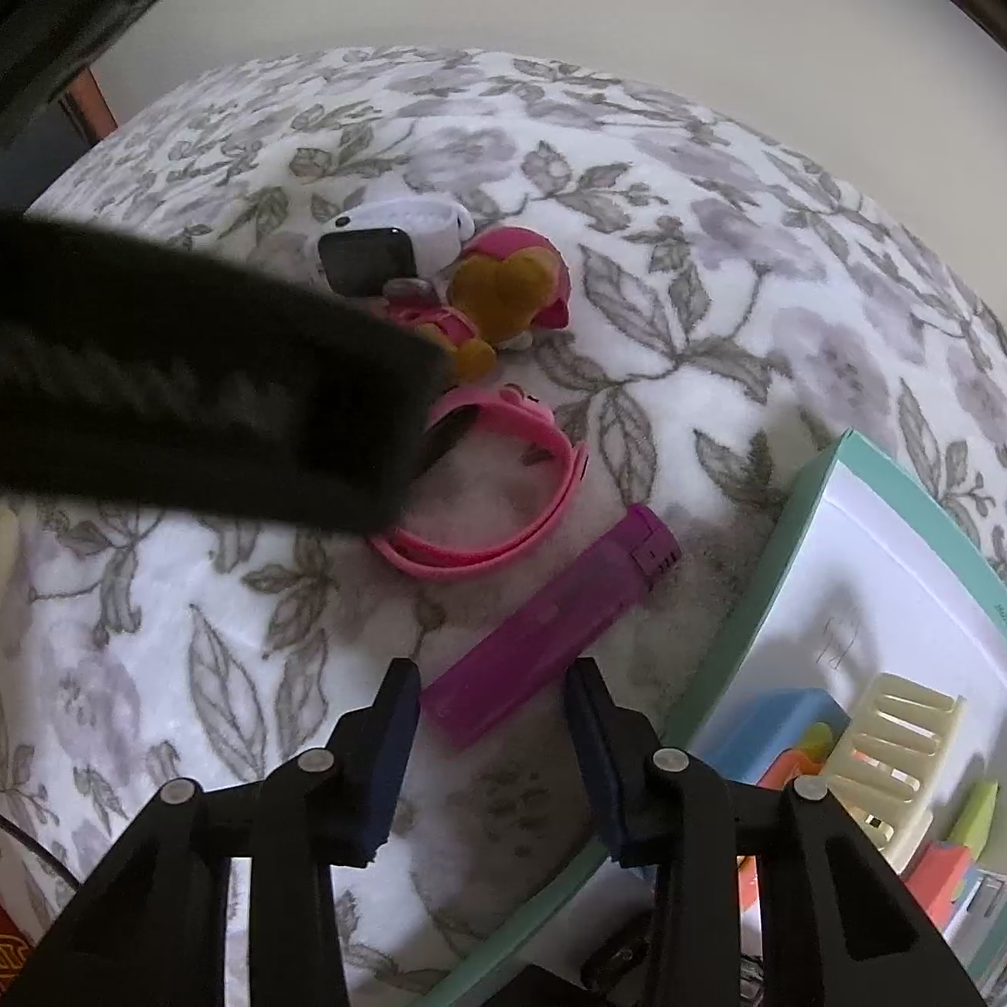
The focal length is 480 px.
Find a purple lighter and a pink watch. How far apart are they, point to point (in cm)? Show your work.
Purple lighter: pixel (552, 620), depth: about 12.0 cm
Pink watch: pixel (521, 496), depth: about 13.7 cm
Difference in the image plane: about 3.4 cm
Depth difference = 13.7 - 12.0 = 1.7 cm
Straight-line distance = sqrt(difference in the image plane^2 + depth difference^2) = sqrt(3.4^2 + 1.7^2) = 3.8 cm
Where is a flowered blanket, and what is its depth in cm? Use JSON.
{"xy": [715, 272], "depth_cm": 15.6}
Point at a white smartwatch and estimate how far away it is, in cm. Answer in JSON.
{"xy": [390, 241], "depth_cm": 13.5}
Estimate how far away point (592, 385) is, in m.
0.145
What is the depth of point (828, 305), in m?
0.152
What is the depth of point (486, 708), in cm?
11.6
